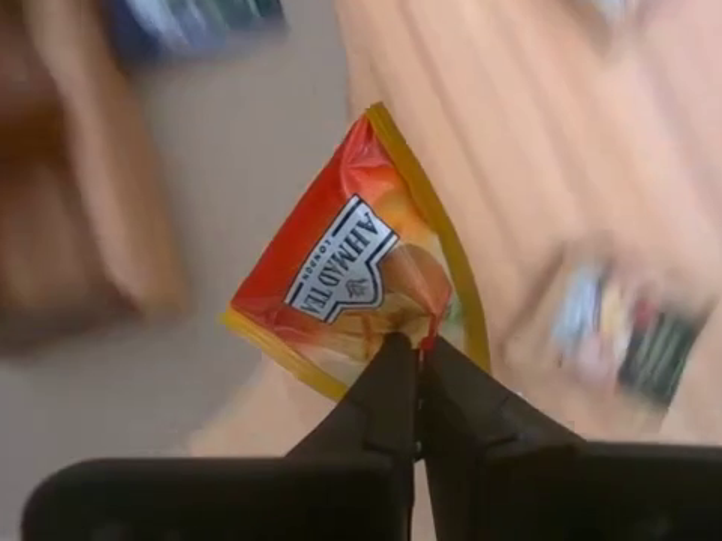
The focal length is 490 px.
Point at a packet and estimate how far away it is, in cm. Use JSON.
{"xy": [361, 275], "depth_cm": 10.4}
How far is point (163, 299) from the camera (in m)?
0.203
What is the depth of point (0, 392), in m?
0.200
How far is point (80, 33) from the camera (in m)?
0.208
